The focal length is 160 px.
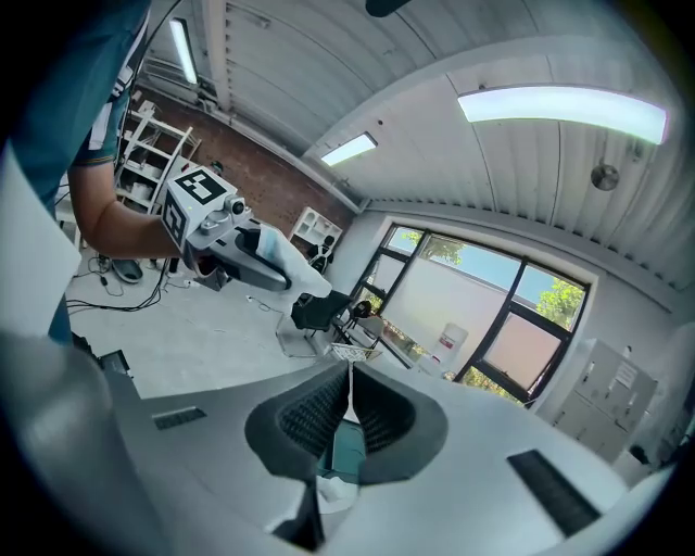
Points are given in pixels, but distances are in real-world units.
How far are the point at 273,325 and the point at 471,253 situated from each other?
11.801 feet

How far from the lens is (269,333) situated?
220.6 centimetres

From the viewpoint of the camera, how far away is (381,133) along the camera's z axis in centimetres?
180.5

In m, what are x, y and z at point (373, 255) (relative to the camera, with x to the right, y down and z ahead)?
(0.543, -0.563, 4.066)

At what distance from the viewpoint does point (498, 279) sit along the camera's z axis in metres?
2.08

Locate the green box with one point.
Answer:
(345, 455)

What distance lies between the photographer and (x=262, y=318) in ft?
7.95

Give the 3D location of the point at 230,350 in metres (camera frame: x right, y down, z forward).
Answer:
(-1.347, 0.806, 1.511)

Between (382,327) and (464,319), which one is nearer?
(464,319)

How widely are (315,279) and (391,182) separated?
3.46 m

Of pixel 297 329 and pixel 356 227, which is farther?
pixel 356 227

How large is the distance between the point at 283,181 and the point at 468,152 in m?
3.71

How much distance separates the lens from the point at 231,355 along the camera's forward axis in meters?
1.46

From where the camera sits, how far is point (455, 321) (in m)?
2.40

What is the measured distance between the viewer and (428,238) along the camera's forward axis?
3.25 m

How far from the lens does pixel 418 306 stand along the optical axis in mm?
2949

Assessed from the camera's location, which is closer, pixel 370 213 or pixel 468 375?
pixel 468 375

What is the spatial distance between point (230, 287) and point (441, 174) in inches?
156.50
